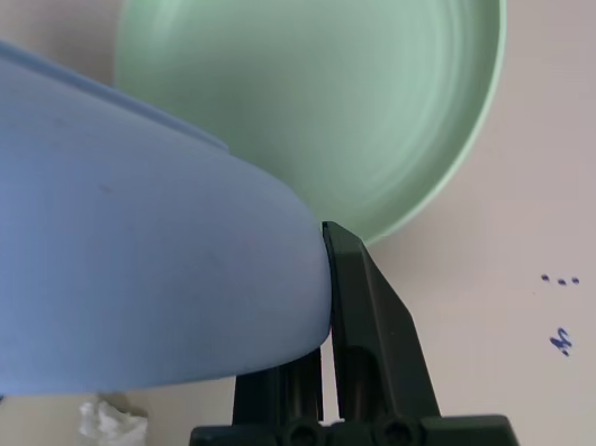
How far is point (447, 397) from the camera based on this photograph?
21.3cm

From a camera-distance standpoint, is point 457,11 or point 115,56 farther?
point 115,56

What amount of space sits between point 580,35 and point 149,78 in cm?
21.7

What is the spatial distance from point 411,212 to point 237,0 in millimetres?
146

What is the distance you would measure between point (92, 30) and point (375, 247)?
0.22 meters

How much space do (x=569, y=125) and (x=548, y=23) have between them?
44 millimetres

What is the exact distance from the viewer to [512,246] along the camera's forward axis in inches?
7.84

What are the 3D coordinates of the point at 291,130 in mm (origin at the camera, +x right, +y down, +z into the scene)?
(-3, -48, 229)

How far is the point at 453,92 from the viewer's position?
0.19 metres

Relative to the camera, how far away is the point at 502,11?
176 mm

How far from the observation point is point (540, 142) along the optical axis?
0.19 metres

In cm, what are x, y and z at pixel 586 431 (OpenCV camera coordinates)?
(12.4, 9.0, 19.4)

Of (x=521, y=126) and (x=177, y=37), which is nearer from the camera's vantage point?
(x=521, y=126)

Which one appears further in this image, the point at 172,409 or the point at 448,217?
the point at 172,409

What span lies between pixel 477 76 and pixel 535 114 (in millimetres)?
32

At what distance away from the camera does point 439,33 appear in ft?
0.65

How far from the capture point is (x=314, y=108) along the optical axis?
8.79 inches

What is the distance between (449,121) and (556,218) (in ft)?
0.20

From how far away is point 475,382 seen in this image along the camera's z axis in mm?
208

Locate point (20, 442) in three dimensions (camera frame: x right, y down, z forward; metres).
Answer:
(-0.206, 0.163, 0.322)

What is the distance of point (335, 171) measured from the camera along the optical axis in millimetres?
220
